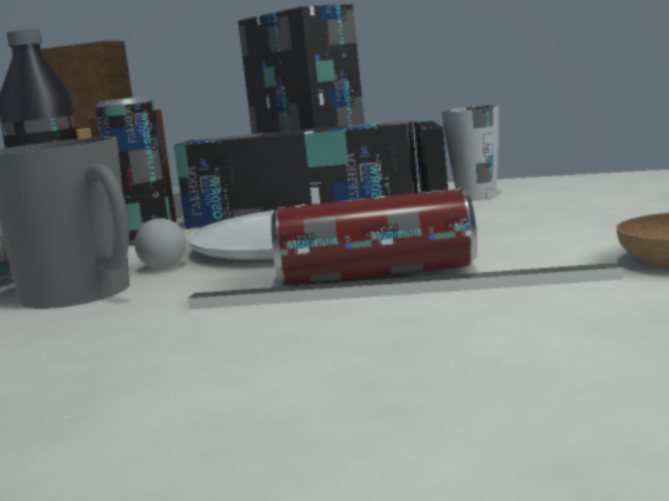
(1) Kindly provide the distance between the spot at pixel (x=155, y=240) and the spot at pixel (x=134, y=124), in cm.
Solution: 15.5 cm
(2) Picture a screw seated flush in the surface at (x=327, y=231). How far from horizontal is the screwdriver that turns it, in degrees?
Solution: 27°
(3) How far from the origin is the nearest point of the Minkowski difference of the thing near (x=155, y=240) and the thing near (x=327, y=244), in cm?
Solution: 10.0 cm
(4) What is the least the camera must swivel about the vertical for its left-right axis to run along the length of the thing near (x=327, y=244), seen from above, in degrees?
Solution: 1°
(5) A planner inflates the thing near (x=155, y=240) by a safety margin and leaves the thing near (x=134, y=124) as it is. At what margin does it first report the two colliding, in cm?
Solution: 9.2 cm
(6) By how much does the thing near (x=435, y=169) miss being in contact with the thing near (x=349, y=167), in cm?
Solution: 0.6 cm
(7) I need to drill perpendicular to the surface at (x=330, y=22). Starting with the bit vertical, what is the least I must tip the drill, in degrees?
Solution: 90°
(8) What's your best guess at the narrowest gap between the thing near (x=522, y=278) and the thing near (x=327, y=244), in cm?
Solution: 1.2 cm
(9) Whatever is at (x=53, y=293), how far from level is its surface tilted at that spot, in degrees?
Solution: 86°
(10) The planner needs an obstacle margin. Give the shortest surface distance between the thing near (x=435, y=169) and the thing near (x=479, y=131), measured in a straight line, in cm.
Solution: 0.7 cm
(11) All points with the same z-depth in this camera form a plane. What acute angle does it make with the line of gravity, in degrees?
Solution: 13°
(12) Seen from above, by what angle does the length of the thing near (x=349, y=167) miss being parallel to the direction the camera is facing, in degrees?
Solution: 77°
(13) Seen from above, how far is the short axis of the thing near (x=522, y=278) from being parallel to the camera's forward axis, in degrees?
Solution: 7°
